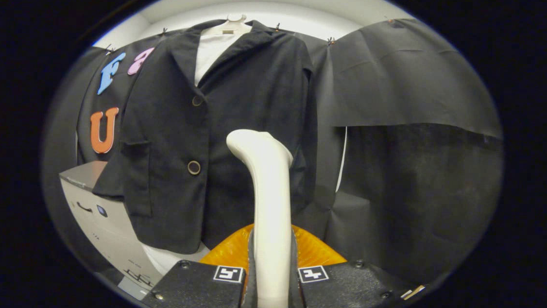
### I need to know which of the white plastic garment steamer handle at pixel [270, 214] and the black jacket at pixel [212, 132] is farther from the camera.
black jacket

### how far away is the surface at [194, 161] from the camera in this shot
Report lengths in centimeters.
21.5

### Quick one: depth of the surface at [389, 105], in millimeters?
435

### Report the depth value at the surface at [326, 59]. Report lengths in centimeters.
80.0

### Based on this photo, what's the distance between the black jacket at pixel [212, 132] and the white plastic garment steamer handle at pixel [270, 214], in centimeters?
17.7

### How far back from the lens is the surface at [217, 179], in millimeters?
227

